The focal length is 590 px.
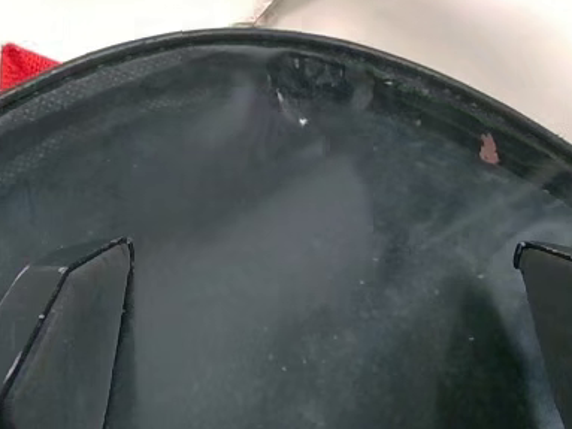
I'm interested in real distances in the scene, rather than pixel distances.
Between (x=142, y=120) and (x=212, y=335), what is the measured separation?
0.05m

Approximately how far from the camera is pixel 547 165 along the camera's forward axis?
0.416 feet

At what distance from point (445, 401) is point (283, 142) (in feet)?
0.20

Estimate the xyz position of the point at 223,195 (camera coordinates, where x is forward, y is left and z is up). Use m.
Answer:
(0.120, 0.013, 0.004)

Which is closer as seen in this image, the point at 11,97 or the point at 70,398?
the point at 70,398

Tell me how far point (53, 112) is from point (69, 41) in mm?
47

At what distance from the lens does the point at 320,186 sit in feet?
0.41

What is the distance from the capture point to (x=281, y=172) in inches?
4.90

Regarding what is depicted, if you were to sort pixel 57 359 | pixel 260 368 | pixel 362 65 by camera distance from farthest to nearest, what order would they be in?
pixel 362 65 → pixel 260 368 → pixel 57 359

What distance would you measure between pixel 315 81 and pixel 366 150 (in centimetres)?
2.0

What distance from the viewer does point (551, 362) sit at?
95mm

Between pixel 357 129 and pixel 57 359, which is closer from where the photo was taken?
pixel 57 359

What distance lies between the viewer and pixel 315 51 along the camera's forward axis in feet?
0.44

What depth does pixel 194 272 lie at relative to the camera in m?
0.11

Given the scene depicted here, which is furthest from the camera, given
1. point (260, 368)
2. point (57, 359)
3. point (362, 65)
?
point (362, 65)

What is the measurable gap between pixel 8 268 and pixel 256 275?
0.147ft

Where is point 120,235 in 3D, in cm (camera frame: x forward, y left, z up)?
(11.2, 3.2, -0.4)

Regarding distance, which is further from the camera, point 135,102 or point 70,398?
point 135,102

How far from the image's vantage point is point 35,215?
0.363ft

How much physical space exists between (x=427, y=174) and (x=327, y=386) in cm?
5.2

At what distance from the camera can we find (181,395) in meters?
0.10

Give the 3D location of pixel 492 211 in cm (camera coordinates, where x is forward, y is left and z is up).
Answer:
(12.4, -4.3, 0.1)

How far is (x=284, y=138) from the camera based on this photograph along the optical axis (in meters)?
0.13
